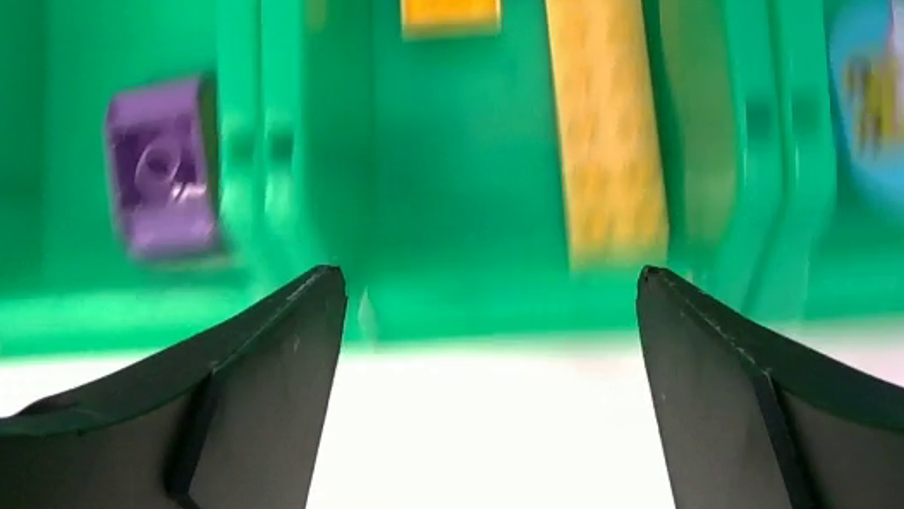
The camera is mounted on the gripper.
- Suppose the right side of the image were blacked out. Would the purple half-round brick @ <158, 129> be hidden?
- No
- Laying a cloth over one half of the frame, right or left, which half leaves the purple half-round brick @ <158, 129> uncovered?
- Right
